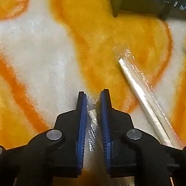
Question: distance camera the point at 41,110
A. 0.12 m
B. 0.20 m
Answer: A. 0.12 m

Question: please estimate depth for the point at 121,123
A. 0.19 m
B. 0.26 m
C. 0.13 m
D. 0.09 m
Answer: D. 0.09 m

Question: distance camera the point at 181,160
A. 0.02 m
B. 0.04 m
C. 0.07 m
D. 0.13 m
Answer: C. 0.07 m

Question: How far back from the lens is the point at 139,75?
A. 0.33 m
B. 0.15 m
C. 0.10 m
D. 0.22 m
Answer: B. 0.15 m

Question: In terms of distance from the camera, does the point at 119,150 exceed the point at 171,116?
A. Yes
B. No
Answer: B. No

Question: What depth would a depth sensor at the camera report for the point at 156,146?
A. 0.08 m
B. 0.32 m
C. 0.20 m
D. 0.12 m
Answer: A. 0.08 m

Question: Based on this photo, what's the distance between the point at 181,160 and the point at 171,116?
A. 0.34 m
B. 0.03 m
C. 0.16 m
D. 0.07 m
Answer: D. 0.07 m

